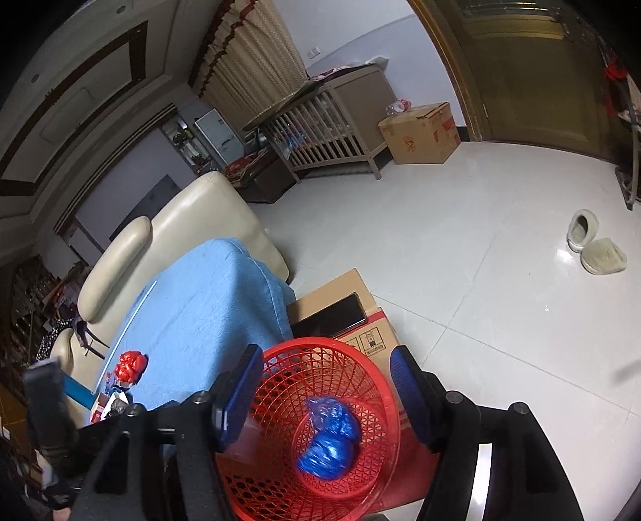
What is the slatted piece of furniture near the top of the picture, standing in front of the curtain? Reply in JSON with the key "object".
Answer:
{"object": "baby crib"}
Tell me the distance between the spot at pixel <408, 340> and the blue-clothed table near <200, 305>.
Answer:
686 mm
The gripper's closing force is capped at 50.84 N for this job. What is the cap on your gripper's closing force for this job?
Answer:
50.84 N
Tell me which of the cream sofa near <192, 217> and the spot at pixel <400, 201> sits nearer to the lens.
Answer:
The cream sofa near <192, 217>
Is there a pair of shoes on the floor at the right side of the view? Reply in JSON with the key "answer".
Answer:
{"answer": "yes"}
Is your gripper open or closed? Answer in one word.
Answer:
Open
